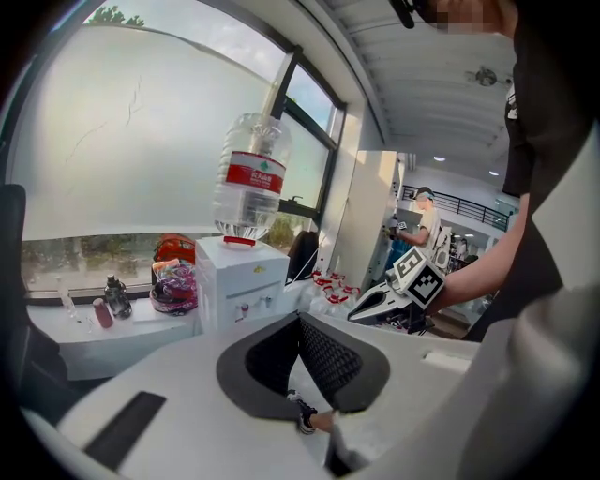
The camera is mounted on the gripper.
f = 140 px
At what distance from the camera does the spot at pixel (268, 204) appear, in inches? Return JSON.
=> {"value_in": 18.5}
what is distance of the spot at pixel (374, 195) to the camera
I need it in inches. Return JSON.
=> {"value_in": 50.3}
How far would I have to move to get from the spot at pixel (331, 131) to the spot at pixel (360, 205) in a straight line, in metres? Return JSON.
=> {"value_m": 1.048}
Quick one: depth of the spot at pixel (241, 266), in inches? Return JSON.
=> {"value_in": 16.0}
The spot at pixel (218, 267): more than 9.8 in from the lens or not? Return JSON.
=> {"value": true}
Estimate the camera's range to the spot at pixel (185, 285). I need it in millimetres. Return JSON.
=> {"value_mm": 577}
